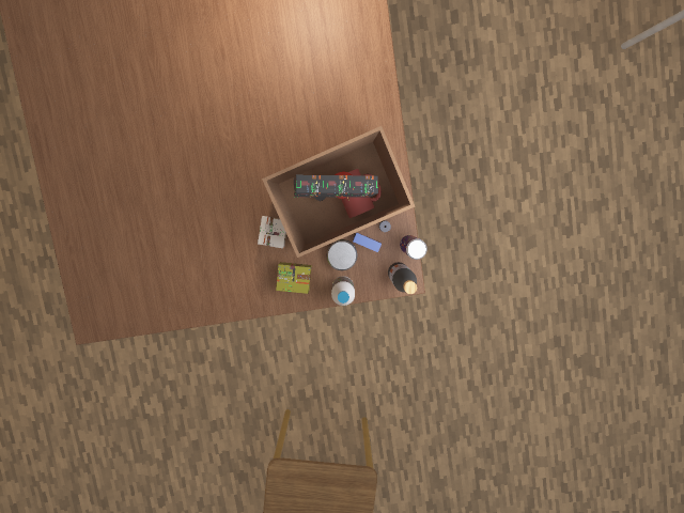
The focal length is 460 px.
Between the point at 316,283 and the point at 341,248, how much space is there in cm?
13.1

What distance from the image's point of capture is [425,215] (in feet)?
7.098

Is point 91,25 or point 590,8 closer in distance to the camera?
point 91,25

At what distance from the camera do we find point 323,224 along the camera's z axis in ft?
4.255

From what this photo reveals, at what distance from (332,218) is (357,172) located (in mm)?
152

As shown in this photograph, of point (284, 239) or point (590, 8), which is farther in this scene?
point (590, 8)

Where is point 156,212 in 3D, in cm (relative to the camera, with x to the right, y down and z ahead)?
(-51.9, -12.4, 129.3)

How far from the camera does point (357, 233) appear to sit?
1269mm

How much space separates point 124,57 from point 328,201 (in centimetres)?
66.9

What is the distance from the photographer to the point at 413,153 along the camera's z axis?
2.128m

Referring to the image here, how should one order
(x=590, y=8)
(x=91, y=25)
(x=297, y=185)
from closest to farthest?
(x=297, y=185) → (x=91, y=25) → (x=590, y=8)

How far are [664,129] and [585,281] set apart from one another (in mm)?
775

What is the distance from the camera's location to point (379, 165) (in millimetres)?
1277

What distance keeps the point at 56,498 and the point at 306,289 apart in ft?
6.711

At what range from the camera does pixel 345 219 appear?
4.250ft

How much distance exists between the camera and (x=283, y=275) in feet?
4.162

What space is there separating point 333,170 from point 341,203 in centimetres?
9.3

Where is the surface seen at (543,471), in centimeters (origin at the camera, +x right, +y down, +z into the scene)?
(101.3, 108.3, 232.4)

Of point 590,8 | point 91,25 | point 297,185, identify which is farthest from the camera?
point 590,8

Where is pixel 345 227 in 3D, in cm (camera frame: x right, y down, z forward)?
(1.0, -8.3, 129.8)

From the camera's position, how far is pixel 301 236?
129.0cm

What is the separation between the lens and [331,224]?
1.297 meters
